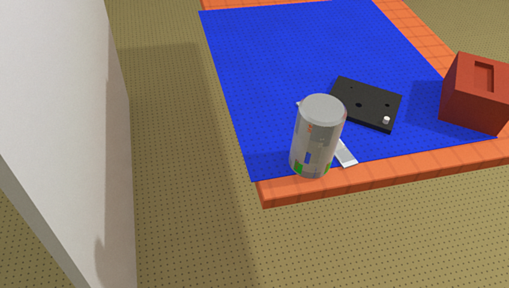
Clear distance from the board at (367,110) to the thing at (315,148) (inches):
3.7
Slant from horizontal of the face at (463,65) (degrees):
0
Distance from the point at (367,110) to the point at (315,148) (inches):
8.0
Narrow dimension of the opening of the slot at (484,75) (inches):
1.3
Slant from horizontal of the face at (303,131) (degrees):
90
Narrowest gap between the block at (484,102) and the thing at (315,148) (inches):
9.4
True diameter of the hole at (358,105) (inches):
0.5
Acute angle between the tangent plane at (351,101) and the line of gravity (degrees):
90
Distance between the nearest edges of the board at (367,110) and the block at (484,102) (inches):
2.8
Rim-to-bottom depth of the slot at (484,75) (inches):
0.4
